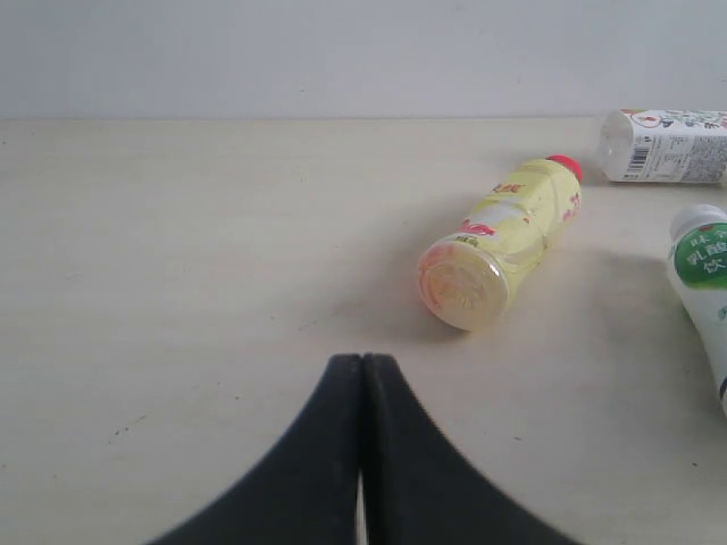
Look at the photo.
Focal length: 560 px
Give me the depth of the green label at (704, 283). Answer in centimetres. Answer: ~33.9 cm
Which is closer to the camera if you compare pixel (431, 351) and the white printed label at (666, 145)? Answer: Pixel (431, 351)
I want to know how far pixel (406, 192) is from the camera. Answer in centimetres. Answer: ~52.6 cm
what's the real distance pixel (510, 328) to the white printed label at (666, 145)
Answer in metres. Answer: ~0.272 m
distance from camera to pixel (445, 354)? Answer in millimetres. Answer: ~355 mm
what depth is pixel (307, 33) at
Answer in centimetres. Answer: ~60.5 cm
